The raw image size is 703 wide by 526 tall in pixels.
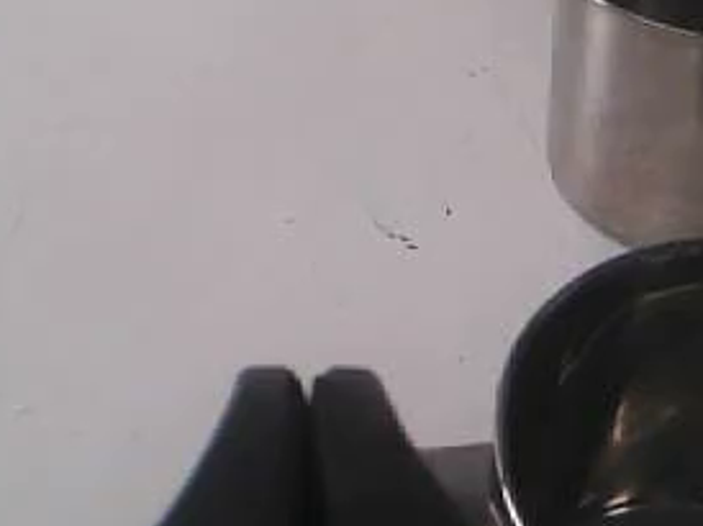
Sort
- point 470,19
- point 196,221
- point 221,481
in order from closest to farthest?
point 221,481 → point 196,221 → point 470,19

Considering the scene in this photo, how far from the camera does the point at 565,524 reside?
0.867 ft

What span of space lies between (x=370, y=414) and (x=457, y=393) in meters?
0.193

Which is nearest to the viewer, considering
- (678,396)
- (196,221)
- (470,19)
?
(678,396)

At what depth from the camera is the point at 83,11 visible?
1.378ft

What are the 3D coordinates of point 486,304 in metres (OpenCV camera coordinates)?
(0.033, 0.010, 0.316)

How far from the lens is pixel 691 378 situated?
0.254m

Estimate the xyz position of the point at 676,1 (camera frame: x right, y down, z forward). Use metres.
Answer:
(0.089, -0.072, 0.346)

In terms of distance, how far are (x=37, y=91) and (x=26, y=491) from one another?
0.490ft

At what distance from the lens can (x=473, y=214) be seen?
0.339 m

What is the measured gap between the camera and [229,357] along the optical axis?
30.9 cm

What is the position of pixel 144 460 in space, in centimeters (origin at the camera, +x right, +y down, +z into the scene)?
(-4.7, 4.4, 28.9)

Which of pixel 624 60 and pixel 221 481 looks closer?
pixel 221 481

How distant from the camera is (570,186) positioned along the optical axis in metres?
0.334

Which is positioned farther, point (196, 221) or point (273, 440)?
point (196, 221)

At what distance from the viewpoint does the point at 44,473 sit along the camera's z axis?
0.946 ft

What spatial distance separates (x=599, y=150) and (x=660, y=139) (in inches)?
0.79

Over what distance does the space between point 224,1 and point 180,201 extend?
99 millimetres

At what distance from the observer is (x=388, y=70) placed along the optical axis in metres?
0.386

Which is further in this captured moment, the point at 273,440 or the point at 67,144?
the point at 67,144

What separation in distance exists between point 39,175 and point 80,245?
3.3 centimetres

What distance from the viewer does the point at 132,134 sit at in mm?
371

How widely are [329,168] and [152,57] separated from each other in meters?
0.082
